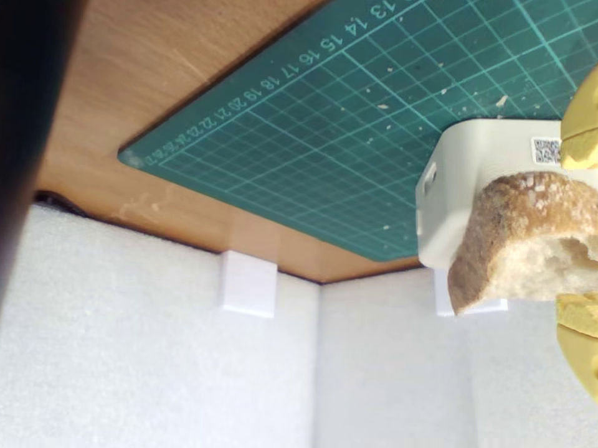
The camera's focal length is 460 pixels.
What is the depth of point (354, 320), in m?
0.557
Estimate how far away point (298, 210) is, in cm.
38.1
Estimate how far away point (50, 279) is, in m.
0.378
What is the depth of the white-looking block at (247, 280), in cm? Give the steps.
True size ~ 6.3 cm
Edges: (245, 314), (249, 256)
Size in the image = sqrt((249 - 245)**2 + (314 - 256)**2) = 58 px
Distance = focal length * true size / size in the image = 460 * 6.3 / 58 = 50.0 cm
